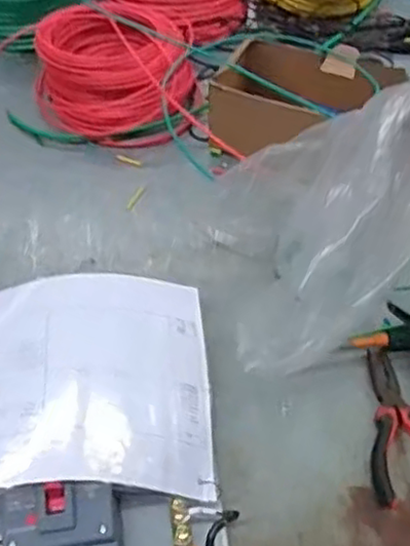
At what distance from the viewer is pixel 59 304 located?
599mm

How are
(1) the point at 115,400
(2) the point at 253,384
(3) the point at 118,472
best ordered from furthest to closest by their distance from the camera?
(2) the point at 253,384
(1) the point at 115,400
(3) the point at 118,472

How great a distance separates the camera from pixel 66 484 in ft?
1.524

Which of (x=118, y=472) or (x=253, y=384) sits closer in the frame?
(x=118, y=472)

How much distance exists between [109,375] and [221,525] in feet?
0.472

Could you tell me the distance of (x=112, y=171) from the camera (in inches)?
31.47

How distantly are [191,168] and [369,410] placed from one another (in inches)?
13.10

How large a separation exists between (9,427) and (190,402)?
0.140 metres

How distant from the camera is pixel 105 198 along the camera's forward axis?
76.9 cm

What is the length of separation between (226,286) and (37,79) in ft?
1.311

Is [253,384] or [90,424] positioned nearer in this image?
[90,424]

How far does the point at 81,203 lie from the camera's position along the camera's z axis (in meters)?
0.766

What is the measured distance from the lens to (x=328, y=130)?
0.556 m

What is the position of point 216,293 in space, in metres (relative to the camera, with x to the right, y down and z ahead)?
(0.011, 0.021, 0.677)

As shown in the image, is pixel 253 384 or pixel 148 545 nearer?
pixel 148 545

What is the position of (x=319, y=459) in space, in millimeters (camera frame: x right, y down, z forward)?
(95, 156, 567)

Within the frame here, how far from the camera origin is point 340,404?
23.35 inches

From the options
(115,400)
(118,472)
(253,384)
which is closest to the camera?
(118,472)

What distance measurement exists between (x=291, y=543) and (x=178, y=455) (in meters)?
0.114

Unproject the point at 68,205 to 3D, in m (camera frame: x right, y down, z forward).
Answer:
(-0.147, -0.071, 0.764)

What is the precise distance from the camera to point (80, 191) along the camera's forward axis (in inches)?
30.67

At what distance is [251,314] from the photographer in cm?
65.4

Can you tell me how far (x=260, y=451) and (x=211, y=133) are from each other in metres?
0.379
